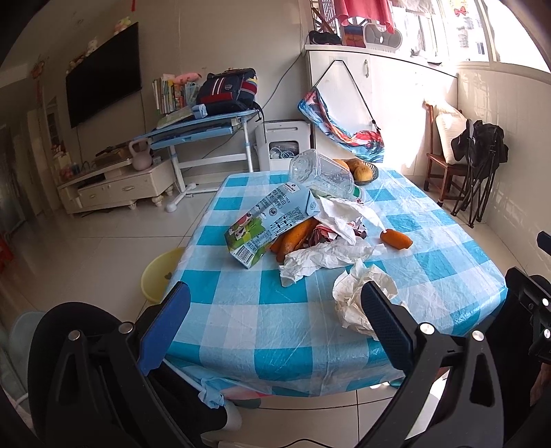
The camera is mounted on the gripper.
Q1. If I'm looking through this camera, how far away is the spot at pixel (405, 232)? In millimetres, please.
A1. 308 mm.

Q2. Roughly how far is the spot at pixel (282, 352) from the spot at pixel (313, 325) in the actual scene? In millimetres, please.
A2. 43 mm.

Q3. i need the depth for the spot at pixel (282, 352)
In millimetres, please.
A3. 176 mm.

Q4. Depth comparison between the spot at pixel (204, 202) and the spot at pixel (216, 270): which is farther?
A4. The spot at pixel (204, 202).

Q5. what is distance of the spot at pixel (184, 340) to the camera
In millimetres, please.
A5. 188 mm.

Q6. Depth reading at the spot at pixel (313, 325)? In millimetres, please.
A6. 198 mm.

